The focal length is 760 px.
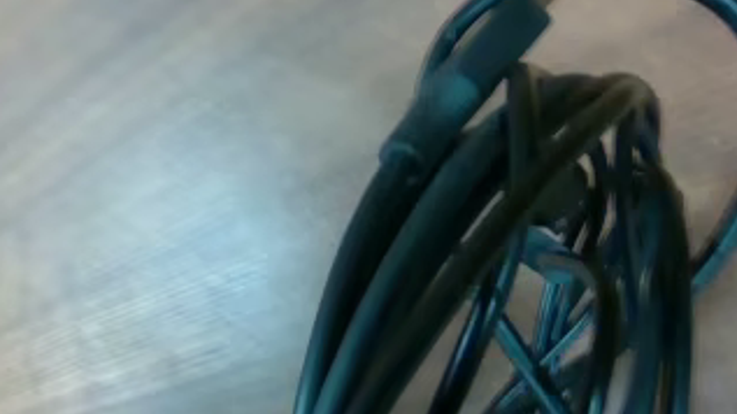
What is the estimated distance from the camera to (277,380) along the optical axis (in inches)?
10.79

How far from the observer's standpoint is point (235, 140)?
296mm

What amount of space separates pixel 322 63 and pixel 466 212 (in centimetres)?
19.6

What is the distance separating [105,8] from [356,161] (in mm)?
170

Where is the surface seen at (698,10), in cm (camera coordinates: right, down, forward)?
(8.6, -5.2, 20.7)

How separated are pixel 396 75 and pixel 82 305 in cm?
19.0

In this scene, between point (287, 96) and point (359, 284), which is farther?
point (287, 96)

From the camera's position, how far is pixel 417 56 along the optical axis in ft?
0.83

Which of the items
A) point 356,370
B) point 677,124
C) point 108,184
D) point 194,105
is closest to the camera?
point 356,370

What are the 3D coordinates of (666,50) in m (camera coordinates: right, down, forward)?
(0.079, -0.042, 0.210)

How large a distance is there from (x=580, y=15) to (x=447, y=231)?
0.16 m

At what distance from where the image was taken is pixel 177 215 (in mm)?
312

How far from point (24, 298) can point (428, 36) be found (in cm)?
25.1

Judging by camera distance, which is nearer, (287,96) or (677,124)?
(677,124)

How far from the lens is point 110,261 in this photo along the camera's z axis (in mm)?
334

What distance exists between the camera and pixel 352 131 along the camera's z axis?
0.27 meters

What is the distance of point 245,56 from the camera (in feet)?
0.98

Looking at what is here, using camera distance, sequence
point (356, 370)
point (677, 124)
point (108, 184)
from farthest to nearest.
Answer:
1. point (108, 184)
2. point (677, 124)
3. point (356, 370)

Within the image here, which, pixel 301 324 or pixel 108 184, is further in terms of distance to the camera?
pixel 108 184

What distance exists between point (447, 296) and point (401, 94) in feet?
0.58

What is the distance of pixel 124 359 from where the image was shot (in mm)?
322

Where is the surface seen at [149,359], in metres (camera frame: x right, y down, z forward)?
(-0.094, 0.065, 0.313)

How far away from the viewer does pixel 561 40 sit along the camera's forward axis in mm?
226
